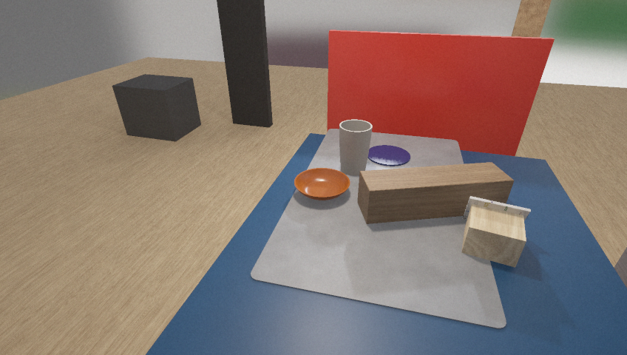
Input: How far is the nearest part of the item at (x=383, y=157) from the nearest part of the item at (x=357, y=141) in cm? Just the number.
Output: 3.3
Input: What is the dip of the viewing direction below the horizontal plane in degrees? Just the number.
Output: 31
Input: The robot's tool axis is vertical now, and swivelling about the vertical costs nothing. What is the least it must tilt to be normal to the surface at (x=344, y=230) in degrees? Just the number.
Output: 0
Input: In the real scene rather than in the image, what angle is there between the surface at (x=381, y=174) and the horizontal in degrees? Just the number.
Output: 0
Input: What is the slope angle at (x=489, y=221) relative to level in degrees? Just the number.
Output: 0
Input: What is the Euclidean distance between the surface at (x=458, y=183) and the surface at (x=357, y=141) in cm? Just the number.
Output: 20.4
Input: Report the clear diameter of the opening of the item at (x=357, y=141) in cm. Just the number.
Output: 6.1
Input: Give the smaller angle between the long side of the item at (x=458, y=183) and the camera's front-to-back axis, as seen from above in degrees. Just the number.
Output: 83
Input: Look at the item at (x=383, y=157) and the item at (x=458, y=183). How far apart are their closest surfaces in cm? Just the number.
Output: 12.6
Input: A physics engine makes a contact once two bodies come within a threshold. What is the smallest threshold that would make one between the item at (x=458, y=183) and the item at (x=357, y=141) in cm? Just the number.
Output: 9.1
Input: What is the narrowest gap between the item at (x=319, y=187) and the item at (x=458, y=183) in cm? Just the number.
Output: 2.1
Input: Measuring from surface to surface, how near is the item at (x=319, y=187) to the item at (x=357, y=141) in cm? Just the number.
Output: 3.1
